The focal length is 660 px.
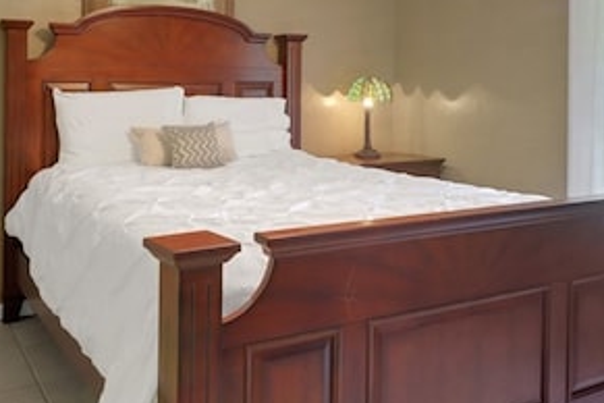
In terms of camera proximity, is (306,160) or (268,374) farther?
(306,160)

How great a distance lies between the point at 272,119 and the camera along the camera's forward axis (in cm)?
400

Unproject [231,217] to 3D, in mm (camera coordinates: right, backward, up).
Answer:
(-246, -2275, -46)

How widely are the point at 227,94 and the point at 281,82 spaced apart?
422mm

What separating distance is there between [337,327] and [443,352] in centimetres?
38

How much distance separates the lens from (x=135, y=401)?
63.8 inches

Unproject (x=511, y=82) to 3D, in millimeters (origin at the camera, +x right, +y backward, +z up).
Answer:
(1277, -4033, 741)

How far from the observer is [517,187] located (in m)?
4.07

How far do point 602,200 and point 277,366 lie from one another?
1264 millimetres

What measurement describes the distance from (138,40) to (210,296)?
256cm

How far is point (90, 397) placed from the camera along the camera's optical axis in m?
2.71

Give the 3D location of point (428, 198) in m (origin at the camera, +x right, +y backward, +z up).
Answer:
(0.50, -2.69, 0.02)

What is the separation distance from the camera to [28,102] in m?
3.40

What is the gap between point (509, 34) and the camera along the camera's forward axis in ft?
13.1

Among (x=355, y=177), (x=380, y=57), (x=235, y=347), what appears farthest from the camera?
(x=380, y=57)

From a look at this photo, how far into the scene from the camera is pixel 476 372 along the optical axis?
1996mm

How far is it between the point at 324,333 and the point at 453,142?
9.95ft

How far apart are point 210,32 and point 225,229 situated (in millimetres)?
2180

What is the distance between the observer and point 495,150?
4.18 metres

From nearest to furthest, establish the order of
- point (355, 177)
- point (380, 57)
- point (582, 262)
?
point (582, 262)
point (355, 177)
point (380, 57)

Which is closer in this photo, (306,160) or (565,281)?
(565,281)

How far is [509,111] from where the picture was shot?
13.3 ft

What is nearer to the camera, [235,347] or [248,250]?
[235,347]
